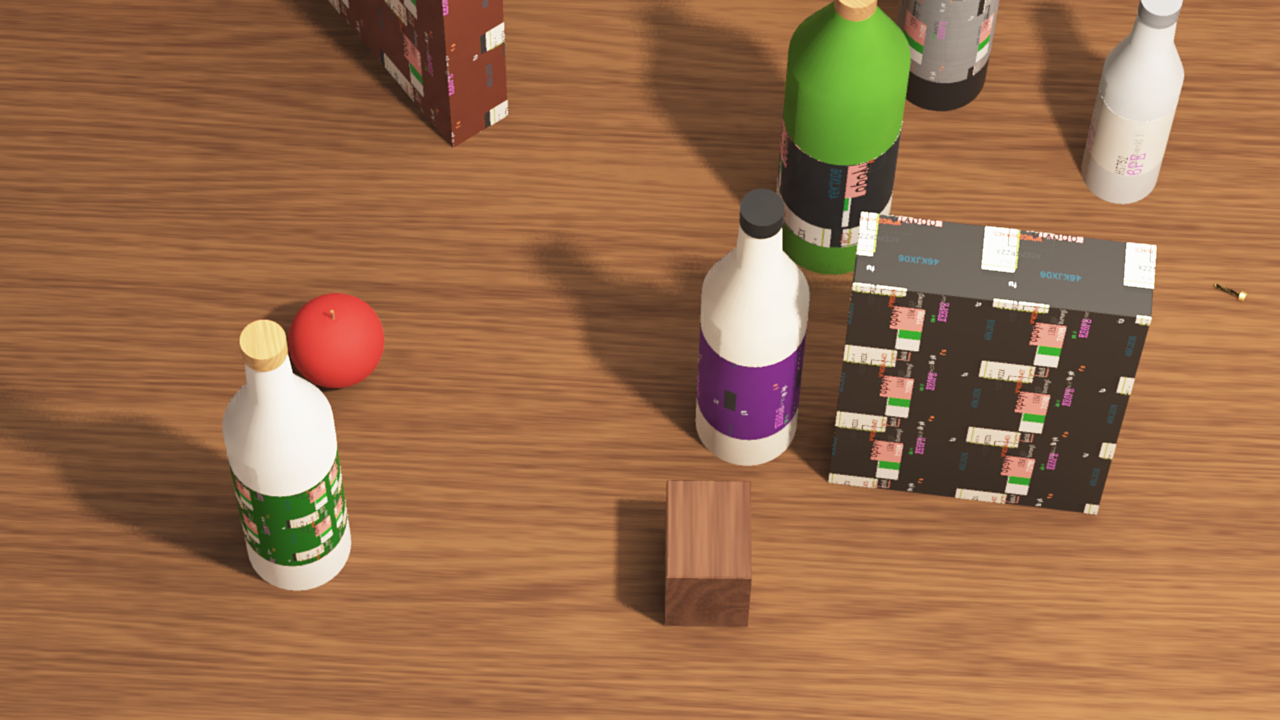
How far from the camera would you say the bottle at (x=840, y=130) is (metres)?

2.41

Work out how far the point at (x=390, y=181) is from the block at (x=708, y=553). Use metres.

0.44

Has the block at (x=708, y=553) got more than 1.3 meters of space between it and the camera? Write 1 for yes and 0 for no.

1

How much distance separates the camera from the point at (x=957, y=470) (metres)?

2.45

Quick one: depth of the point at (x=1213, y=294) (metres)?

2.58

